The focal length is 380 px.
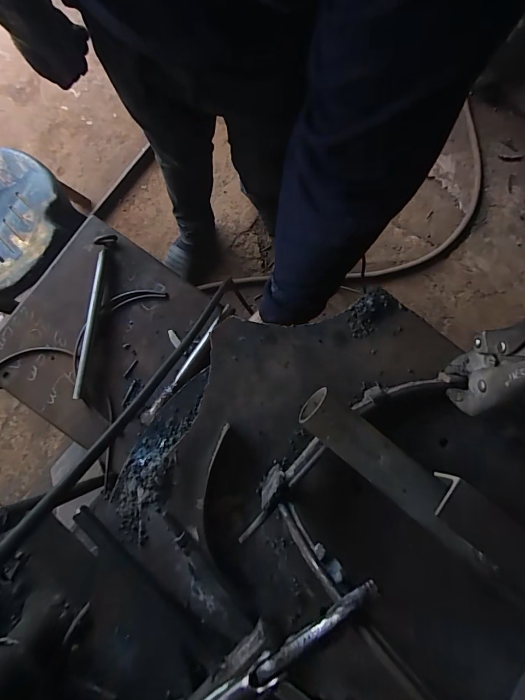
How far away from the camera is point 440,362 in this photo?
0.326 metres

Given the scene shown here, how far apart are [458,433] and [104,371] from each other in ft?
1.701

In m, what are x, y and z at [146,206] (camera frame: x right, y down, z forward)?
(-0.379, -0.473, 1.140)

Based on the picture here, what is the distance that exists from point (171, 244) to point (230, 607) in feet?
3.269

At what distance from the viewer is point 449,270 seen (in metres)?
1.201

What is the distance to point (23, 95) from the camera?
48.54 inches

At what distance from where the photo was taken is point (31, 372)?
2.008 ft

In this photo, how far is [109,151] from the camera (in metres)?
1.153

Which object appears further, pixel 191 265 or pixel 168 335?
pixel 191 265

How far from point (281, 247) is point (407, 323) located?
0.175 meters

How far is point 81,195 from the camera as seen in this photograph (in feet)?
3.700

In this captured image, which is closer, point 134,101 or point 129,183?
point 134,101

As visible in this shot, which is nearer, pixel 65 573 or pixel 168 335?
pixel 65 573

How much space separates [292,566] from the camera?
33.3cm

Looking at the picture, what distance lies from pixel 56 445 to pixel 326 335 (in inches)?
42.84

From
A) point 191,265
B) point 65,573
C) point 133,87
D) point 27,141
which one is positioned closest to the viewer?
point 65,573

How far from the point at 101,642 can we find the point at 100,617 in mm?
21

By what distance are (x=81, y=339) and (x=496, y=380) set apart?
0.568 m

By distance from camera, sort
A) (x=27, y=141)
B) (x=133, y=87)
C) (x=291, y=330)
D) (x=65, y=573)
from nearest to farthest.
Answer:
1. (x=291, y=330)
2. (x=65, y=573)
3. (x=133, y=87)
4. (x=27, y=141)

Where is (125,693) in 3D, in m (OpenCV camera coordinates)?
(-0.115, 0.276, 0.352)

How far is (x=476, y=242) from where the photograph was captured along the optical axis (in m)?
1.211

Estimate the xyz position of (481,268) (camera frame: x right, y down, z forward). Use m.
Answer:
(0.686, -0.270, 1.213)

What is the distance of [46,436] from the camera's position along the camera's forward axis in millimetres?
1127
